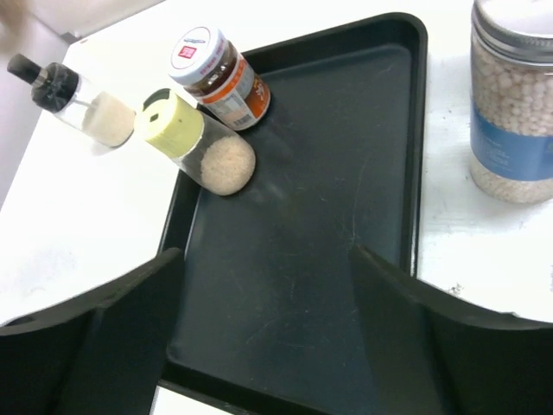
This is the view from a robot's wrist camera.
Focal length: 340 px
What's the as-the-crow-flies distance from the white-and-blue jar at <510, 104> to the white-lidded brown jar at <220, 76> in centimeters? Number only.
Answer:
23
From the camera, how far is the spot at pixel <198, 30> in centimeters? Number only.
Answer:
30
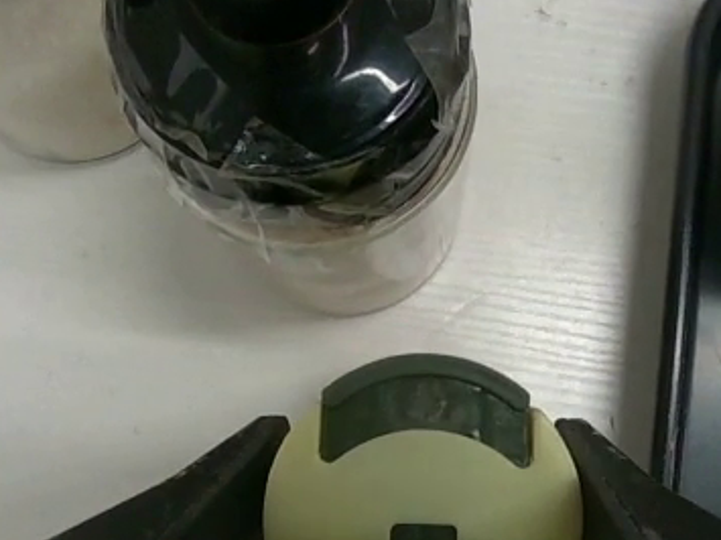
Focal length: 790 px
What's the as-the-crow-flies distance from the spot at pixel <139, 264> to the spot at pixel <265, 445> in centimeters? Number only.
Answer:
11
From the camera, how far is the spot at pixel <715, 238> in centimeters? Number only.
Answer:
22
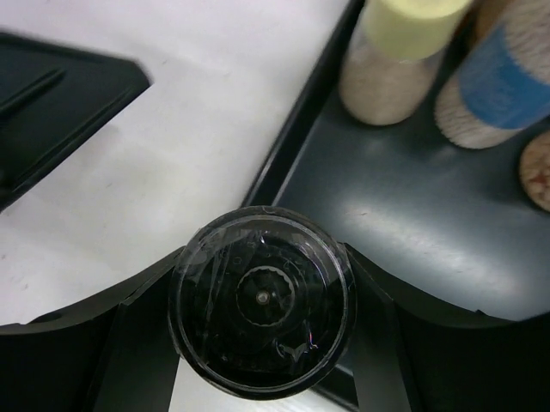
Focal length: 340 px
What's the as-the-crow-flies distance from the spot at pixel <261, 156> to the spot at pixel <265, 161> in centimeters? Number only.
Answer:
3
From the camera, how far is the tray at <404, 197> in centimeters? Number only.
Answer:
24
